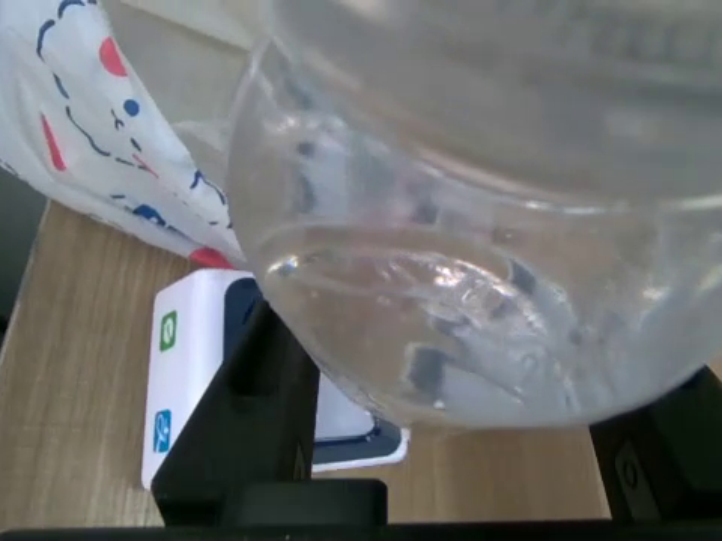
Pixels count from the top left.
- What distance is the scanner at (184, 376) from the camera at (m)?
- around 0.232 m
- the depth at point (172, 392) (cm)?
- around 23.6 cm
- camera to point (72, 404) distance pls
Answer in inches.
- around 9.2 in
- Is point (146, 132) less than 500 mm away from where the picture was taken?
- yes
